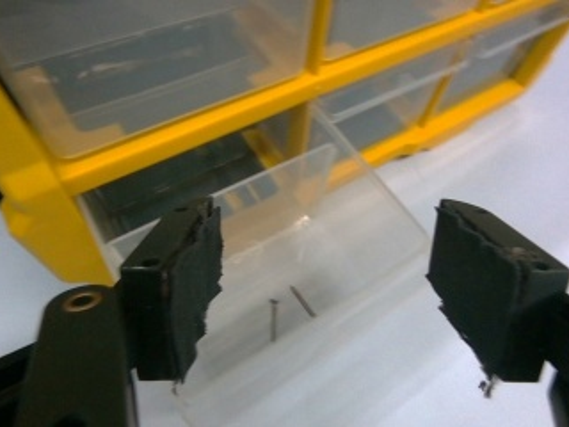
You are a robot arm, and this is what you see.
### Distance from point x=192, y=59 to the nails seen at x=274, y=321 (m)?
0.161 m

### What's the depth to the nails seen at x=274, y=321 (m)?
0.242 m

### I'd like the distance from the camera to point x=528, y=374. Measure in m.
0.075 m

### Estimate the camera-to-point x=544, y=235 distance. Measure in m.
0.290 m

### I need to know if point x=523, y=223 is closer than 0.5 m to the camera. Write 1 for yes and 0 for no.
1

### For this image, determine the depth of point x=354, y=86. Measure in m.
0.202 m

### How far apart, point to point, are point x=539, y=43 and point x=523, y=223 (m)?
0.151 m

